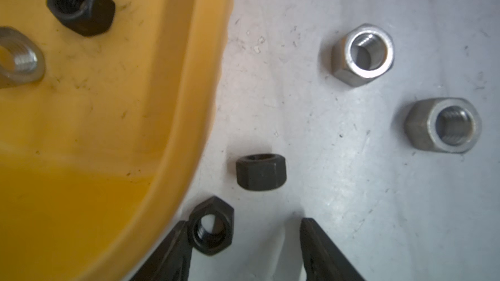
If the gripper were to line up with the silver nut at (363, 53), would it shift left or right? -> For the silver nut at (363, 53), it's right.
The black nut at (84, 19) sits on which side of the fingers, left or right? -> Pretty sure it's left.
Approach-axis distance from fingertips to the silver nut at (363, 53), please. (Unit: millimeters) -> Close to 34 mm.
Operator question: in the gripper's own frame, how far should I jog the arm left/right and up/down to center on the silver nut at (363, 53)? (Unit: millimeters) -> The sideways and vertical offset from the gripper's axis to the silver nut at (363, 53) is 61 mm to the right and 73 mm up.
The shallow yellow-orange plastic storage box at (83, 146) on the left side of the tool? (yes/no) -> Yes
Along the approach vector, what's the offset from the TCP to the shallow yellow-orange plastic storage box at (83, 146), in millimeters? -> Close to 16 mm.
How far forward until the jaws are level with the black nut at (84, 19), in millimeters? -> Roughly 31 mm.
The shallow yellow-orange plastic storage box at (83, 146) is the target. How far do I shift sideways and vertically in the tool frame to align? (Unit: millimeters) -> It's 78 mm to the left and 34 mm up.
